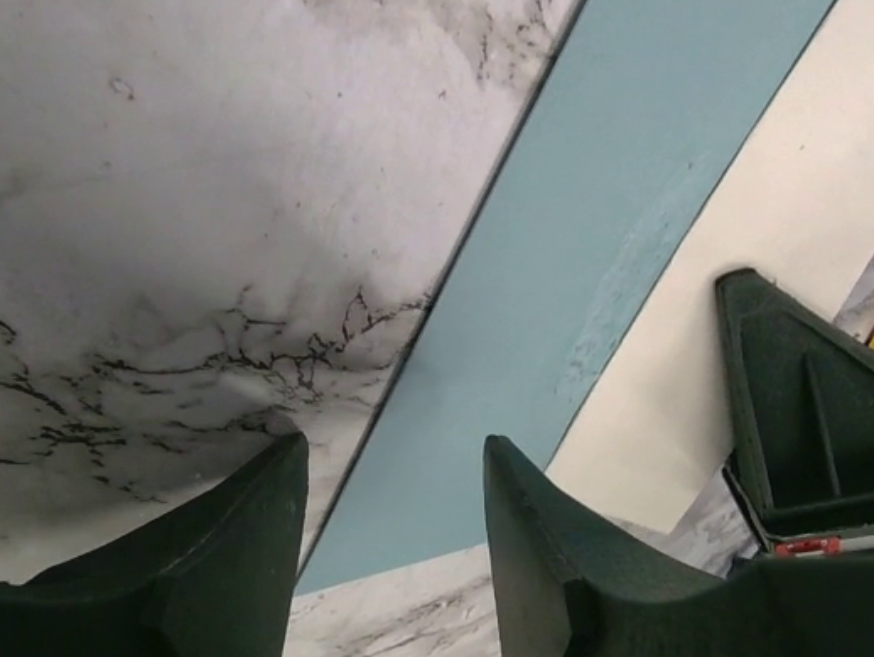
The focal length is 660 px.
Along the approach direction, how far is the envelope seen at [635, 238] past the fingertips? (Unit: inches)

about 2.4 inches

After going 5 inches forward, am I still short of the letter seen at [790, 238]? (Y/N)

N

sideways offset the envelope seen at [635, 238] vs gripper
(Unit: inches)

2.6 inches to the right

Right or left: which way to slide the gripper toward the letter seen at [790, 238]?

right

